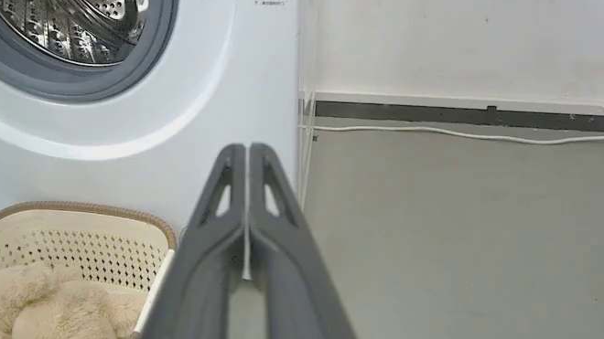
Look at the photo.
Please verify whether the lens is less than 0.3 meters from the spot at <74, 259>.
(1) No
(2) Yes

(1) No

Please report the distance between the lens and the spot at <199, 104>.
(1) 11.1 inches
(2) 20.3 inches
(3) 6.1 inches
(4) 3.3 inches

(2) 20.3 inches

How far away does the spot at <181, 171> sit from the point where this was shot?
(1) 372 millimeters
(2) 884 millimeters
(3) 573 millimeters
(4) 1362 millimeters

(3) 573 millimeters

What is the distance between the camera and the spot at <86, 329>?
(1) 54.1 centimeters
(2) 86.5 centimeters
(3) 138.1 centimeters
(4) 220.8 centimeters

(1) 54.1 centimeters

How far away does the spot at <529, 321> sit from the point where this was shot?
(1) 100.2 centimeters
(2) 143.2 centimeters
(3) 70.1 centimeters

(3) 70.1 centimeters

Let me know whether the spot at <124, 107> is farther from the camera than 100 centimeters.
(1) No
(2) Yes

(1) No

